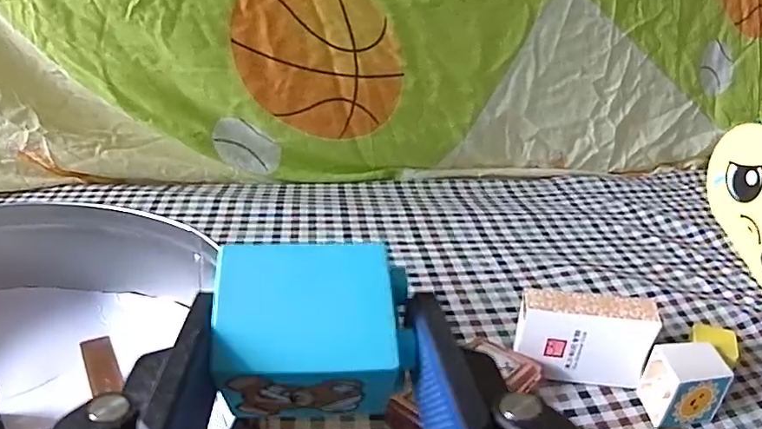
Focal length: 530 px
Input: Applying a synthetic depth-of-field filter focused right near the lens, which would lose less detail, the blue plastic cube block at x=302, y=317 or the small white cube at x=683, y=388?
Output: The blue plastic cube block.
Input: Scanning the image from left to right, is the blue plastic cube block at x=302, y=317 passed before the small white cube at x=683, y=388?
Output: Yes.
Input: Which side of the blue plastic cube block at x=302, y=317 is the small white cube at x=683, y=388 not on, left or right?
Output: Left.
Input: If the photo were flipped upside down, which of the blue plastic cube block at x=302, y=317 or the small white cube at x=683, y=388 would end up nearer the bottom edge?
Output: The blue plastic cube block.
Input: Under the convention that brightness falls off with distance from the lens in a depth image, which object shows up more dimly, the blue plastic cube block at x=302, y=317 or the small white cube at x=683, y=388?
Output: The small white cube.
